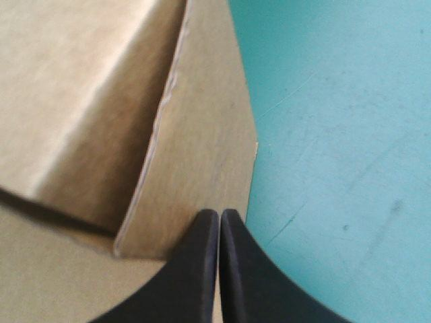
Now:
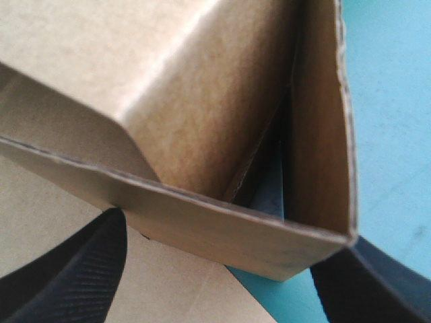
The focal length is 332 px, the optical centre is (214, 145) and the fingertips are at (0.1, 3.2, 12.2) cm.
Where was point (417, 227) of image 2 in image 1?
[394, 202]
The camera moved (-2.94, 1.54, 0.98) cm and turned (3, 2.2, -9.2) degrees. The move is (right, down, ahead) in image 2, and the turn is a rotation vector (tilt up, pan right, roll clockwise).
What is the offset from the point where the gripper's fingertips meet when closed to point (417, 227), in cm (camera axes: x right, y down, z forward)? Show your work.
Same point in image 1: (394, 202)
Lens distortion: small
Without the rotation = (394, 202) rotated by (-3, -2.2, 9.2) degrees = (367, 246)
Shift in x = 367 - 417 = -50 px
Pixels from centre = 367 - 214 = 153 px
Depth = (focal length × move right - pixels from centre × move ahead) / shift = (332 × (-2.94) - 153 × 0.98) / (-50) = (-976.08 - 149.94) / (-50) = -1126.02 / (-50) = 22.5 cm
Right of the camera = (x - centre x) × depth / focal length = (417 - 214) × 22.5 / 332 = 13.8 cm
Down from the camera = (y - centre y) × depth / focal length = (227 - 145) × 22.5 / 332 = 5.6 cm
Offset = (right, down, depth) - fingertips = (13.8, 5.6, 22.5) - (0.1, 3.2, 12.2) = (13.7, 2.4, 10.3) cm
Would the fingertips close on that exact spot? no
